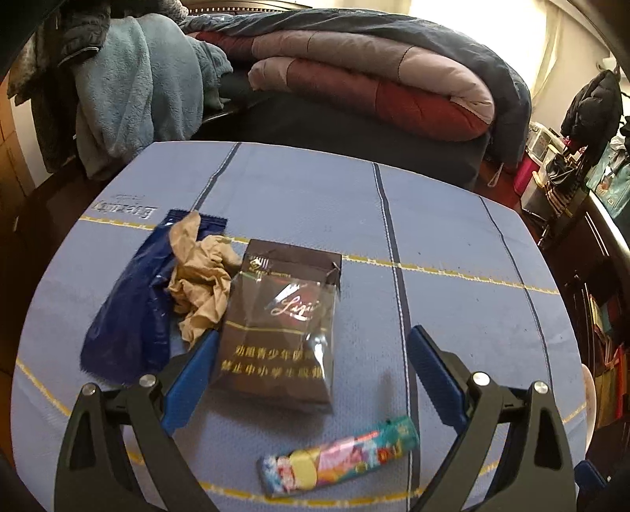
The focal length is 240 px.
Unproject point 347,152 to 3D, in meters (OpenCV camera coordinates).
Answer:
(0.065, -0.220, 0.450)

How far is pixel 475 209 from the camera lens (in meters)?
0.252

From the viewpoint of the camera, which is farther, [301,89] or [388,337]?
[301,89]

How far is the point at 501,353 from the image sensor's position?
0.446ft

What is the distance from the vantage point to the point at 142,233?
0.513 ft

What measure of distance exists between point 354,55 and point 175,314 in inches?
19.06

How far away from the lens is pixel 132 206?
0.172m

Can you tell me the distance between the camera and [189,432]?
0.087 metres

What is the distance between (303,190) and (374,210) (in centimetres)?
6.6

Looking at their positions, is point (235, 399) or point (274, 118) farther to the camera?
point (274, 118)

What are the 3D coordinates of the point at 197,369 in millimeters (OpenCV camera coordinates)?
(-45, 41, 78)

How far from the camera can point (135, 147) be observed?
0.288 metres

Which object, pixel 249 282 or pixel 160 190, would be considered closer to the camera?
pixel 249 282

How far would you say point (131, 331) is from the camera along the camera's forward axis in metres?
0.097

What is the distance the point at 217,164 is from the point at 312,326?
0.202 meters

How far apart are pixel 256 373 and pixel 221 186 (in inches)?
6.70

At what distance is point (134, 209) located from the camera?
0.561ft

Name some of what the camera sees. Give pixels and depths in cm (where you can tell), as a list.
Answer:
- dark blue wrapper (130, 303)
- blue tablecloth (453, 315): 15.3 cm
- colourful lighter (339, 461): 8.2 cm
- crumpled tan paper (201, 276): 11.1 cm
- dark cigarette pack (282, 323): 10.4 cm
